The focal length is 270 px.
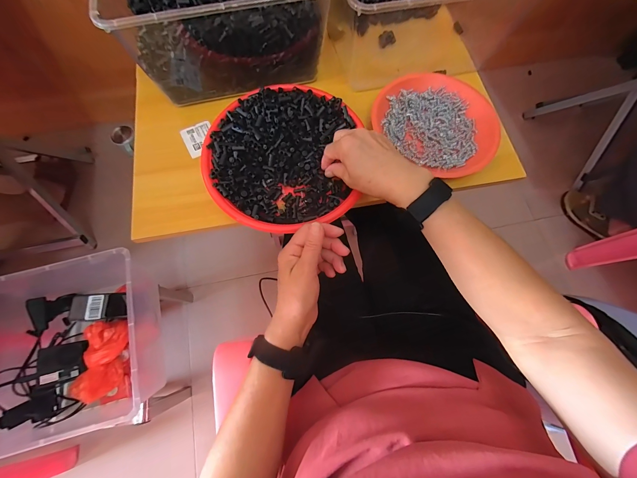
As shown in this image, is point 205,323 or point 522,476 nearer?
point 522,476

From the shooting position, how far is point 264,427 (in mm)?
275

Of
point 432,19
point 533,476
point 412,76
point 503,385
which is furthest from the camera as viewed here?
point 432,19

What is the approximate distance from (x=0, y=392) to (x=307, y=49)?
0.81 meters

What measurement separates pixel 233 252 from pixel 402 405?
0.80 meters

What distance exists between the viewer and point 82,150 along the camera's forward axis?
3.078 ft

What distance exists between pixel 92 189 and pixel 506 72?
68.43 inches

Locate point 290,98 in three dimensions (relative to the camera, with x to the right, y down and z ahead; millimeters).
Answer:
(-42, -209, 402)

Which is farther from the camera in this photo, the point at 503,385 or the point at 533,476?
the point at 503,385

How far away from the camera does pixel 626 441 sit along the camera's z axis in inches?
7.43

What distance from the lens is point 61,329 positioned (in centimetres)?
61.1

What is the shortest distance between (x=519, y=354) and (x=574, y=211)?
977 mm

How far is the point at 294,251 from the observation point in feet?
1.03

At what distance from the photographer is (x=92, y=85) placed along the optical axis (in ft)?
3.05

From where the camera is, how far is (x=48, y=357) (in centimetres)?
51.4

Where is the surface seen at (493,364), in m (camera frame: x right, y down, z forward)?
(0.231, 0.166, 0.358)

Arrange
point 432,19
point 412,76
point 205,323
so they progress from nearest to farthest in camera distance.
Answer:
point 412,76, point 432,19, point 205,323

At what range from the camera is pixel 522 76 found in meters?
1.18

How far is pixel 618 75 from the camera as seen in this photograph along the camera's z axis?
1.18 metres

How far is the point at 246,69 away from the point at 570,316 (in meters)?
0.51

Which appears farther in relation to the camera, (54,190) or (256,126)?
(54,190)

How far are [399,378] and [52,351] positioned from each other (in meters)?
0.64

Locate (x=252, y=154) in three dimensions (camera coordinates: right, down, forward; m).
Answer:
(-0.095, -0.121, 0.389)
